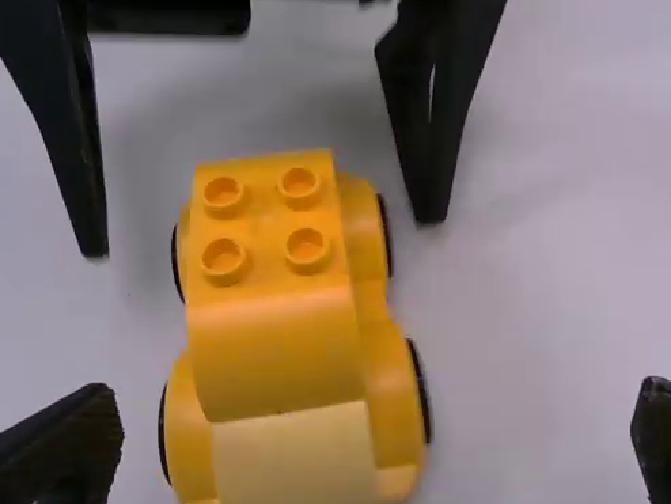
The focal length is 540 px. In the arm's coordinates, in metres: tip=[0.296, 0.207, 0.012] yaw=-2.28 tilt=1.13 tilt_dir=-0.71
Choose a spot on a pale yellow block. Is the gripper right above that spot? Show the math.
Pale yellow block: pixel (302, 463)
Spot straight below the gripper: (374, 445)
Offset right in the image ~ -0.014 m
Offset up in the image ~ -0.003 m
Image right, in the arm's axes = (cos(yaw), sin(yaw)) = (cos(-2.28), sin(-2.28)) = (-0.651, -0.759)
Image up, in the arm's axes = (-sin(yaw), cos(yaw)) = (0.759, -0.651)
Move = offset right * image right + offset up * image up = -0.014 * (-0.651, -0.759) + (-0.003) * (0.759, -0.651) = (0.007, 0.013) m
Target = tip + move = (0.296, 0.207) + (0.007, 0.013) = (0.303, 0.220) m
Length of the move = sqrt(0.007**2 + 0.013**2) = 0.015 m
Lined up (within 0.02 m)? 0.015 < 0.02, so yes
